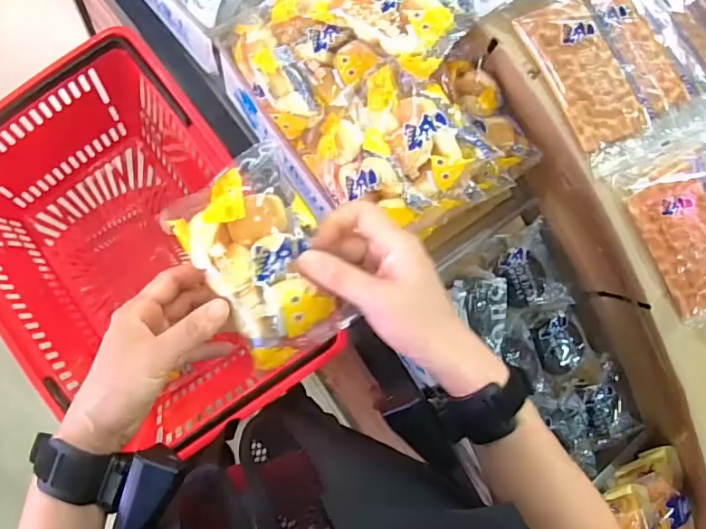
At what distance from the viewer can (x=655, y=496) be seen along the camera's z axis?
0.52 meters

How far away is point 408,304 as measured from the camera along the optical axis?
0.34 metres

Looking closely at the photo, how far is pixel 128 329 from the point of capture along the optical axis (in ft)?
1.05

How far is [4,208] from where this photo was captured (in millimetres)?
696

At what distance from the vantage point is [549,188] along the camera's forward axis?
53.3 cm

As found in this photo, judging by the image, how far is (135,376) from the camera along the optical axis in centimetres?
30.3

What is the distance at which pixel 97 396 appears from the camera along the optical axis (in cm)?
29.7

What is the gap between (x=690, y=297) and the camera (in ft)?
1.48

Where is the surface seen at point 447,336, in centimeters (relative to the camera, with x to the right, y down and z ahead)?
(5.8, 4.3, 34.0)

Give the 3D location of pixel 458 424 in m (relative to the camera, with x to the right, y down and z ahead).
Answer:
(0.070, 0.101, 0.346)

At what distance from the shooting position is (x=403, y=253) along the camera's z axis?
0.34m
